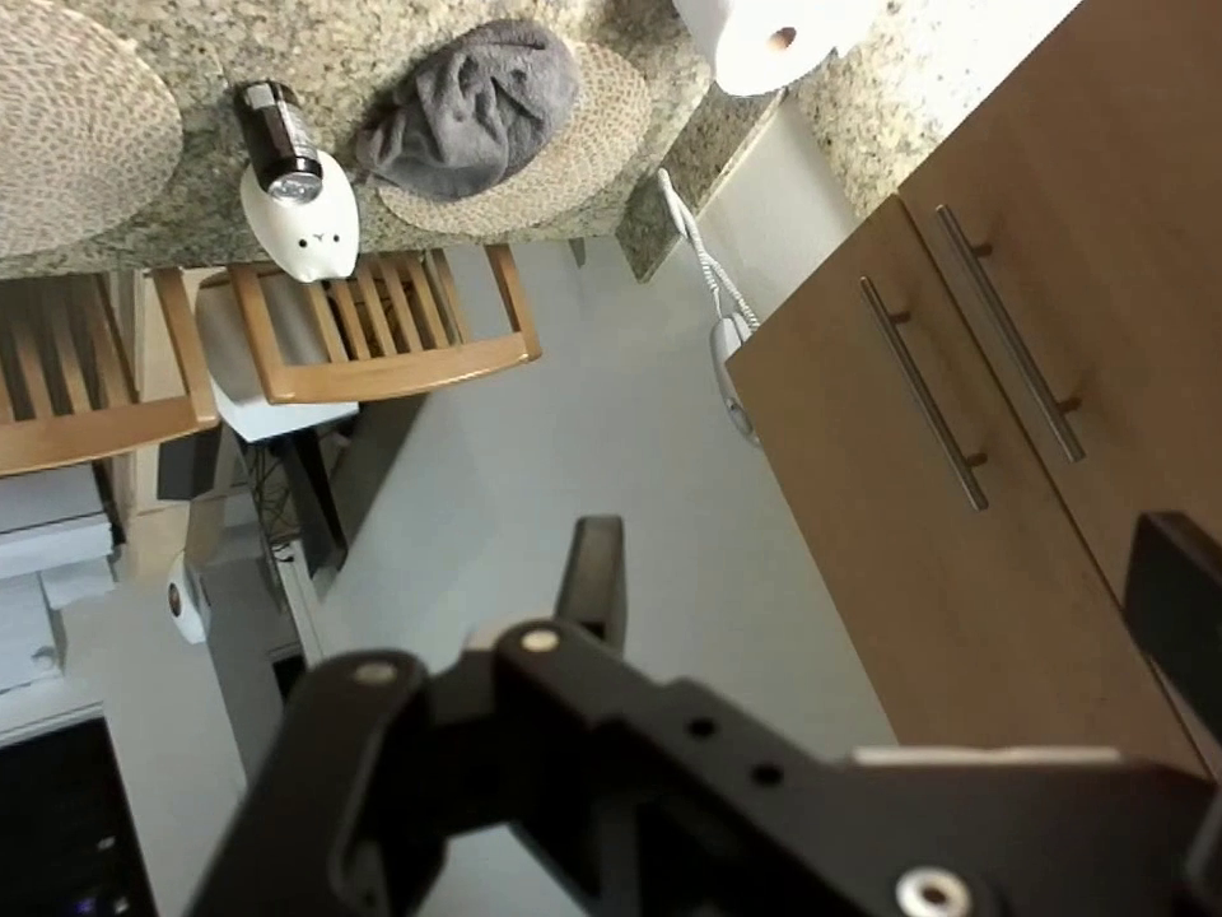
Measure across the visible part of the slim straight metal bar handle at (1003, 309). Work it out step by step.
Real size ≈ 19.8 cm
Opposite edges: (950, 210), (1082, 458)
Apparent size = sqrt((1082 - 950)^2 + (458 - 210)^2) = 281 px
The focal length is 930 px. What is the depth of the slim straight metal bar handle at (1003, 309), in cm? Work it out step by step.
Distance = focal length * real size / apparent size = 930 * 19.8 / 281 = 65.5 cm
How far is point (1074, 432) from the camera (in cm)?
64.5
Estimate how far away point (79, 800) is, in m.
3.750
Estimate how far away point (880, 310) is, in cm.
73.2
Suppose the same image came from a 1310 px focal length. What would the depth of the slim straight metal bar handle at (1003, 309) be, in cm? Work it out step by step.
Distance = focal length * real size / apparent size = 1310 * 19.8 / 281 = 92.3 cm
